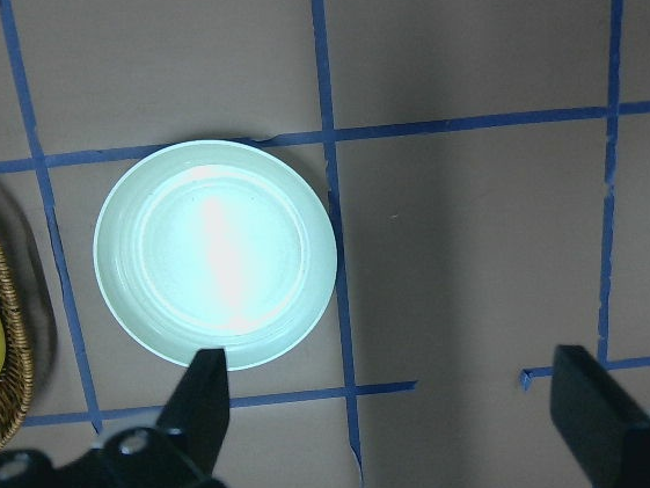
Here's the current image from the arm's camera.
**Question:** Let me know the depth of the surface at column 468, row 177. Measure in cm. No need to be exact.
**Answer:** 46 cm.

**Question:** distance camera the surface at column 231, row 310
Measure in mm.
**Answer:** 480 mm.

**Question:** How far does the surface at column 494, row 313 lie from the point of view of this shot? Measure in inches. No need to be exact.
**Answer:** 19 in.

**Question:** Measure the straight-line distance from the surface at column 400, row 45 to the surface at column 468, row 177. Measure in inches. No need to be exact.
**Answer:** 5 in.

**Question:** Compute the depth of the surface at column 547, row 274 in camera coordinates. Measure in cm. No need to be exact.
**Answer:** 48 cm.

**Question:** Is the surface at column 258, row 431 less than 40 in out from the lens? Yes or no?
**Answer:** Yes.

